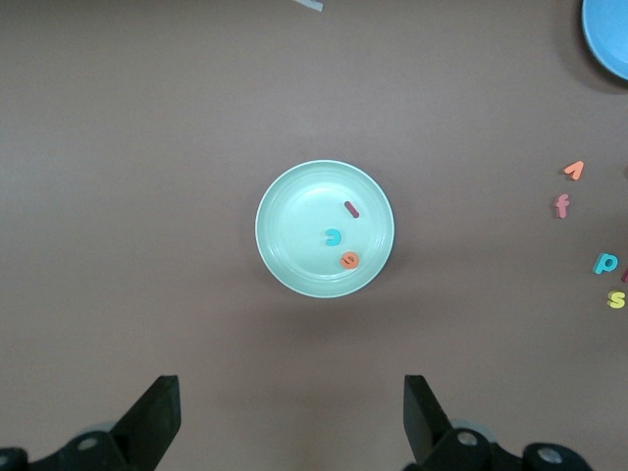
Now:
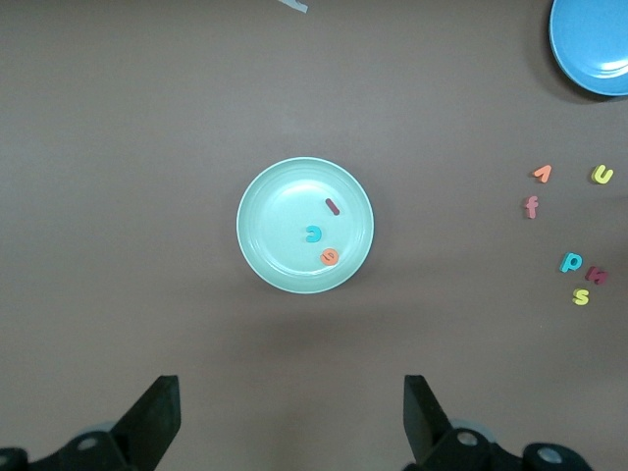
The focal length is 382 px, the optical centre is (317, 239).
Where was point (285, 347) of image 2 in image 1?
[305, 351]
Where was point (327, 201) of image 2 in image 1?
[346, 204]
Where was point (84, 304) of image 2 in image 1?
[110, 308]
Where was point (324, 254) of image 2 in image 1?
[344, 258]
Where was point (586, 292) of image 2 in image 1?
[622, 295]
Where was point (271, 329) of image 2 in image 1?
[291, 332]
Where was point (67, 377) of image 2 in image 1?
[96, 378]
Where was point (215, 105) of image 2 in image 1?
[231, 109]
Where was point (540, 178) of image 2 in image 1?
[571, 175]
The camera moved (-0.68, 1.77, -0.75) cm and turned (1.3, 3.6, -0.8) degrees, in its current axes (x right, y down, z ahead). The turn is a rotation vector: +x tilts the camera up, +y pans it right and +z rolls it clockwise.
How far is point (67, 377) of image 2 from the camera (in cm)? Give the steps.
Same point in image 1: (96, 378)
Lens distortion: small
Without the rotation = (96, 378) rotated by (-1.3, -3.6, 0.8) degrees = (58, 390)
Shift in y = 390 - 377 = 13 px
Pixels from centre = 390 - 239 = 151 px
Depth = (focal length * move down - pixels from centre * move ahead) / shift = (382 * 1.77 - 151 * (-0.75)) / 13 = (676.14 - (-113.25)) / 13 = 789.39 / 13 = 60.7 cm
